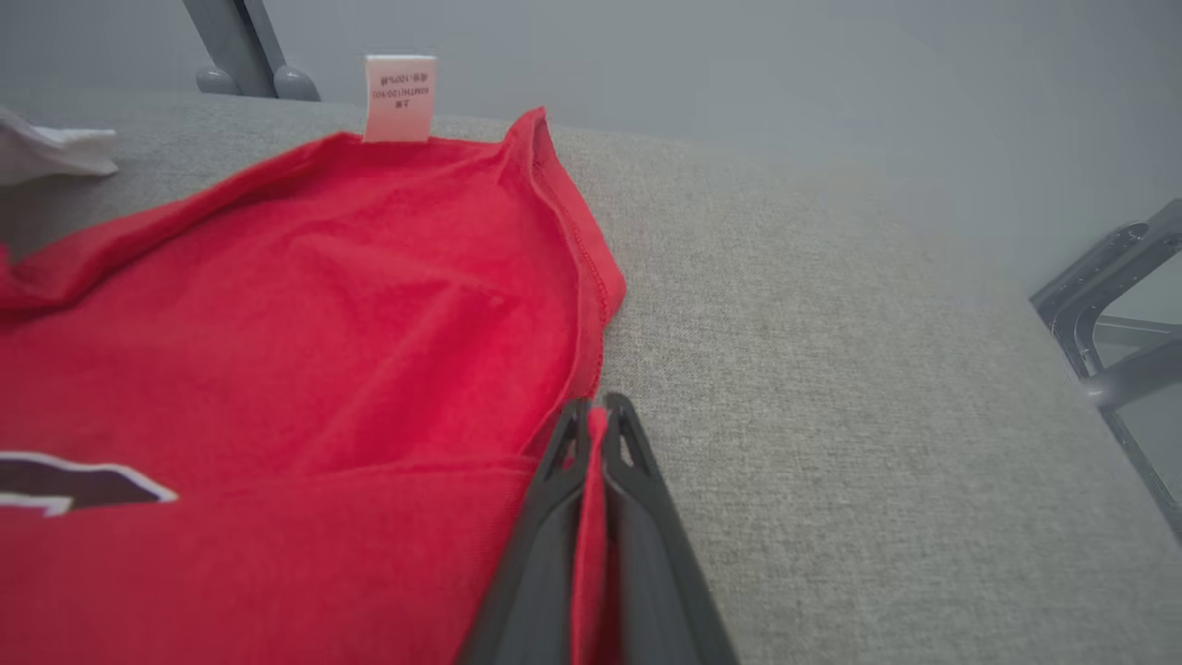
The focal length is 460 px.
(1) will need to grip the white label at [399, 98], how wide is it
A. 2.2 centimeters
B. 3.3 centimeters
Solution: A.
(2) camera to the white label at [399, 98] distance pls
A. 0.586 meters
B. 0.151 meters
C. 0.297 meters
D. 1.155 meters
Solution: B.
